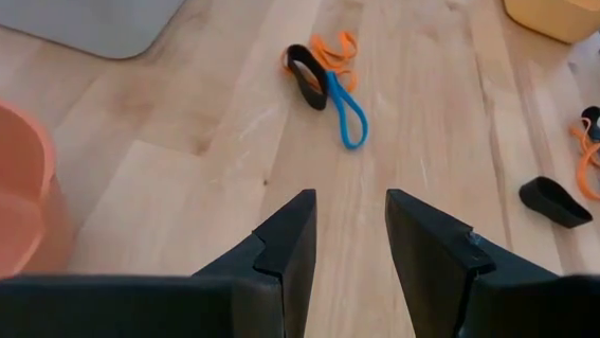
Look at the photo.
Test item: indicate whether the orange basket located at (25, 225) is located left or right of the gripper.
left
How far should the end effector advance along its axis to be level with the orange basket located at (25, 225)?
approx. 6 cm
